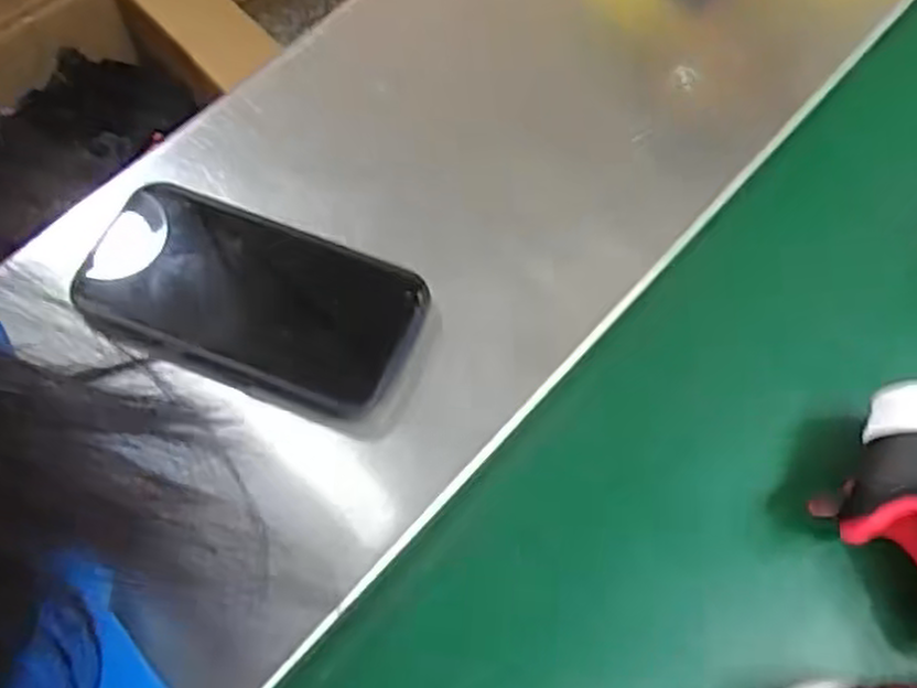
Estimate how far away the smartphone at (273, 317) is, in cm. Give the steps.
Edge pixels: (94, 246), (405, 360)
True span parallel to the image plane ≈ 15.8 cm
Span in the image = √((405 − 94)² + (360 − 246)²) = 331 px
Focal length ≈ 850 px
Distance from the camera = focal length × true span ÷ span in the image = 850 × 15.8 ÷ 331 = 40.6 cm
